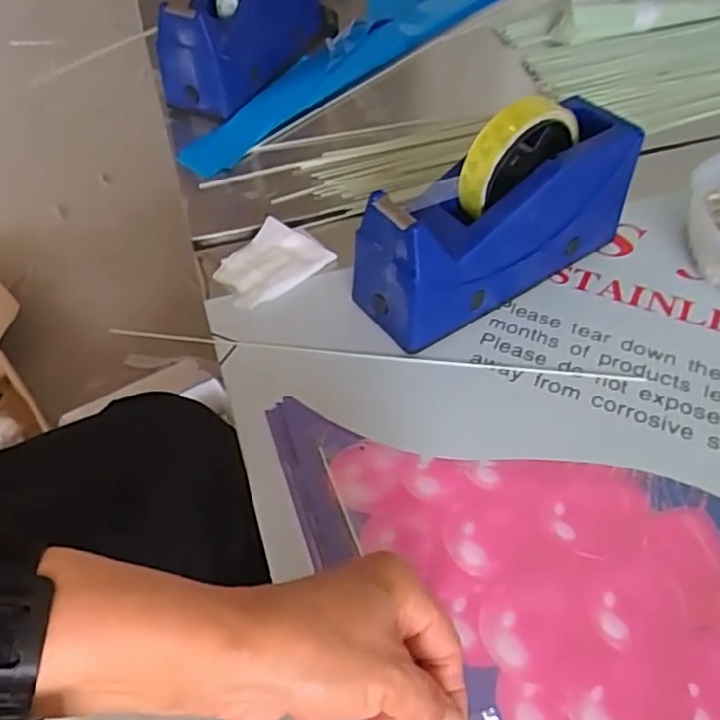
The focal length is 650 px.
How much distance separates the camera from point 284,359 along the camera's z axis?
43.9 cm

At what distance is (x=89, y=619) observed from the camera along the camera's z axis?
21.7 centimetres

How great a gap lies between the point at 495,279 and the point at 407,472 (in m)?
0.144

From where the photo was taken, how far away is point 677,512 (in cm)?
36.1

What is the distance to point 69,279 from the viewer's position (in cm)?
118.1

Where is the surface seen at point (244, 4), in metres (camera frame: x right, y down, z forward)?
(-0.114, -0.350, 0.638)

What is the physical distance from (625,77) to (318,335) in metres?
0.431

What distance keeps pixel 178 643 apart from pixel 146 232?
113.9 cm

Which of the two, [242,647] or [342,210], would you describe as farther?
[342,210]

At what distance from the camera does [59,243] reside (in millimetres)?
1222

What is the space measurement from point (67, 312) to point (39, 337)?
0.218ft

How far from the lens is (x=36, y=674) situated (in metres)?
0.208

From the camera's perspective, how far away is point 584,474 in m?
0.378

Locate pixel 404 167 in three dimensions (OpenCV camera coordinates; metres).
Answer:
(0.039, -0.170, 0.570)

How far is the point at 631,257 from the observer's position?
19.49 inches

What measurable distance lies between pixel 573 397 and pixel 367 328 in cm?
14.3

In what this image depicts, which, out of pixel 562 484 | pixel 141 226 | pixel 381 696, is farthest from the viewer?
pixel 141 226

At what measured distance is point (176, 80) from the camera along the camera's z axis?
59.4 centimetres

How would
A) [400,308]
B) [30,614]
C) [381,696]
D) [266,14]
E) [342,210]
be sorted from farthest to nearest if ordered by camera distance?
1. [266,14]
2. [342,210]
3. [400,308]
4. [381,696]
5. [30,614]

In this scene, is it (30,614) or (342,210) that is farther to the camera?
(342,210)

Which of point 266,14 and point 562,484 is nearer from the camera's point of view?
point 562,484

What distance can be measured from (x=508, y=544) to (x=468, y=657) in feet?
0.208

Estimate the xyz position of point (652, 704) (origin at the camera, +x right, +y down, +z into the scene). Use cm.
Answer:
(13.6, 16.0, 30.1)
